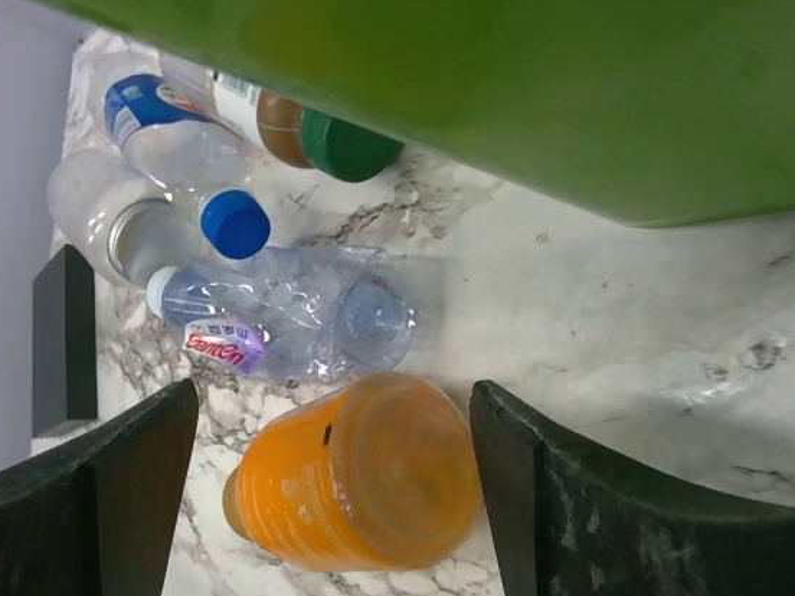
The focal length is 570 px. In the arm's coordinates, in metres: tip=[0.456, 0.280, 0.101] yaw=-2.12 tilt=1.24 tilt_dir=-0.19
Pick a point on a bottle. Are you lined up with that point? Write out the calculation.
Bottle: at (359, 480)
Going straight down, the gripper lands at: (498, 407)
Offset right in the picture ≈ -0.011 m
Offset up in the picture ≈ -0.023 m
Picture right, in the arm's axes = (cos(yaw), sin(yaw)) = (cos(-2.12), sin(-2.12)) = (-0.522, -0.853)
Picture up, in the arm's axes = (-sin(yaw), cos(yaw)) = (0.853, -0.522)
Move = offset right × picture right + offset up × picture up = -0.011 × (-0.522, -0.853) + (-0.023) × (0.853, -0.522) = (-0.014, 0.021) m
Target = tip + move = (0.456, 0.280) + (-0.014, 0.021) = (0.442, 0.301) m
Distance to move = √((-0.014)² + 0.021²) = 0.025 m
Lined up (within 0.02 m)? 0.025 ≥ 0.02, so no
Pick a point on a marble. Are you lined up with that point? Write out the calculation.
Marble: at (660, 343)
Going straight down, the gripper lands at: (498, 407)
Offset right in the picture ≈ 0.057 m
Offset up in the picture ≈ 0.015 m
Picture right, in the arm's axes = (cos(yaw), sin(yaw)) = (cos(-2.12), sin(-2.12)) = (-0.522, -0.853)
Picture up, in the arm's axes = (-sin(yaw), cos(yaw)) = (0.853, -0.522)
Move = offset right × picture right + offset up × picture up = 0.057 × (-0.522, -0.853) + 0.015 × (0.853, -0.522) = (-0.017, -0.056) m
Target = tip + move = (0.456, 0.280) + (-0.017, -0.056) = (0.439, 0.224) m
Distance to move = √((-0.017)² + (-0.056)²) = 0.059 m
Lined up (within 0.02 m)? 0.059 ≥ 0.02, so no
